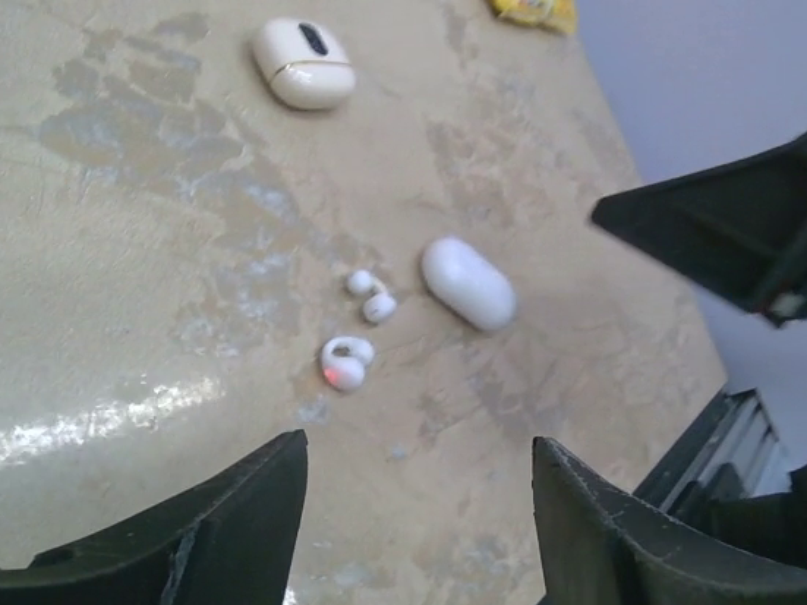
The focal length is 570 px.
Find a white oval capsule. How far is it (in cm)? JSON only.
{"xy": [460, 277], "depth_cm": 31.4}
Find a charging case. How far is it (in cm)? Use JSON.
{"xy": [303, 65], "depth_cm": 27.8}
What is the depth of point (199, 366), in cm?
21.5
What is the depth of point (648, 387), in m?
0.496
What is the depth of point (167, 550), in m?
0.075
